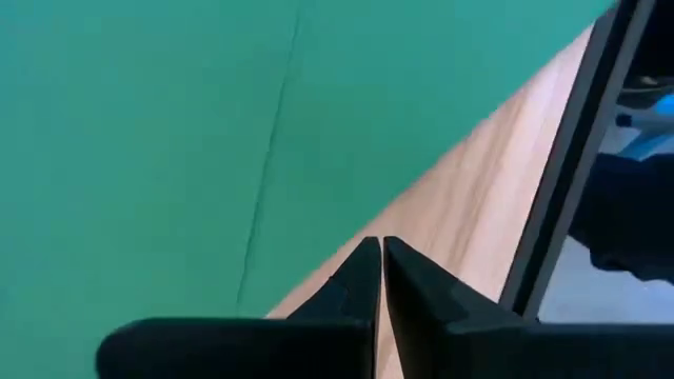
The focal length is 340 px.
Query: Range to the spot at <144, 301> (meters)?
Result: 0.138 metres.
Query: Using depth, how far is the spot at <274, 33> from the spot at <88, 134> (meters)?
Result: 0.076 metres.
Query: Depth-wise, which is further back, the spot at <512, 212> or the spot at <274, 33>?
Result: The spot at <512, 212>.
